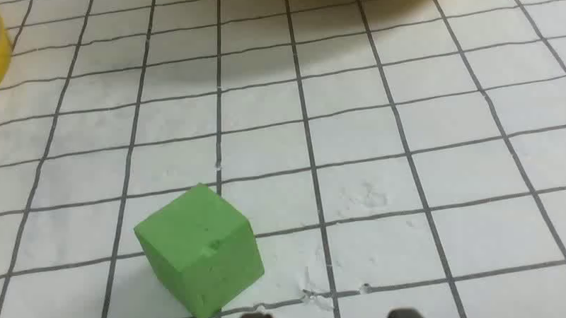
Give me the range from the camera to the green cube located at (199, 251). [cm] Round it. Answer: about 24 cm
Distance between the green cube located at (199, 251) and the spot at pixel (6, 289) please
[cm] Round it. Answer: about 11 cm
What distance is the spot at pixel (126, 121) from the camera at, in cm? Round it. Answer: about 37 cm
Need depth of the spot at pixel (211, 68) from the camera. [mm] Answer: about 401 mm
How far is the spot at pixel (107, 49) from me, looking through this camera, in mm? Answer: about 437 mm
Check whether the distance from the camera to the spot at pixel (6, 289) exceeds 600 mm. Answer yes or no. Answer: no
